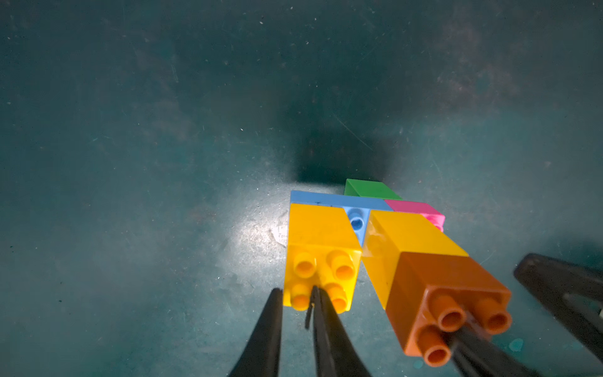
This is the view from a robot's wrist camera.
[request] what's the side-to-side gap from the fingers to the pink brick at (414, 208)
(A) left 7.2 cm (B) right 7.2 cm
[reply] B
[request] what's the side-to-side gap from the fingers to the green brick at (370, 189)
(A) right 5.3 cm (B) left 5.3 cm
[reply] A
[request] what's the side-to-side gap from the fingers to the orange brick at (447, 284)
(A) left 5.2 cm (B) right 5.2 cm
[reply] B
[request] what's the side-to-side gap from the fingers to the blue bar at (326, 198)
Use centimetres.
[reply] right 1.7 cm
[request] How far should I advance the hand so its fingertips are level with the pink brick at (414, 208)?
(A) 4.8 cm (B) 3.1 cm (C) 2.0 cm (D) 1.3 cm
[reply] A
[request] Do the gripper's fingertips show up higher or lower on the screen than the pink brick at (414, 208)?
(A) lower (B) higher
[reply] A
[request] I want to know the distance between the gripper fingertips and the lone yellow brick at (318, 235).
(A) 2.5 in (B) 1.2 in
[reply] B
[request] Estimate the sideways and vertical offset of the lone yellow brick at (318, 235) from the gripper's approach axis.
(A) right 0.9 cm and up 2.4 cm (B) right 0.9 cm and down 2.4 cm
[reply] A
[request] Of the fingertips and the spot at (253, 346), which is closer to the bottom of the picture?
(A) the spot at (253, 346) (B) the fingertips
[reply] A
